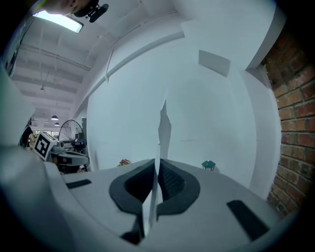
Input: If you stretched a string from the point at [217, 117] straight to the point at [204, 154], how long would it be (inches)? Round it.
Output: 10 inches
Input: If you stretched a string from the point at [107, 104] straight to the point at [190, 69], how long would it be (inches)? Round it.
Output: 44 inches
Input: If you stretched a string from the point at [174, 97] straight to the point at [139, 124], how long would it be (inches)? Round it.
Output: 15 inches
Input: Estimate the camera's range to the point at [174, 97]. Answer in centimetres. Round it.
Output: 54 centimetres
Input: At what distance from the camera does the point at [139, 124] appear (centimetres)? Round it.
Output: 66 centimetres
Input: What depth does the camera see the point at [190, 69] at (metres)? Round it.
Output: 0.49 metres
